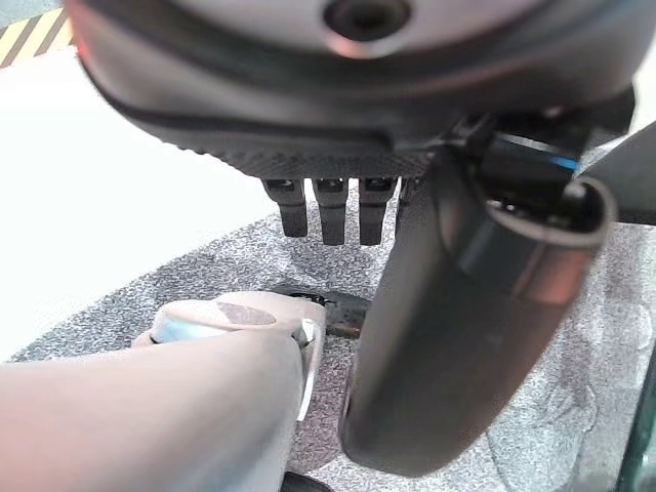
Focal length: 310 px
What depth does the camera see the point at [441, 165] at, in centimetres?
6.1 centimetres
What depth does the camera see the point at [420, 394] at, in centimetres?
7.5 centimetres
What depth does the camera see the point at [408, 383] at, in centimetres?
7.4 centimetres
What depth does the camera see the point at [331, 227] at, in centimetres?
19.2 centimetres
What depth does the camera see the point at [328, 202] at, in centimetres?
16.5 centimetres
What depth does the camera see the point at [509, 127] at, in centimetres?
5.2 centimetres
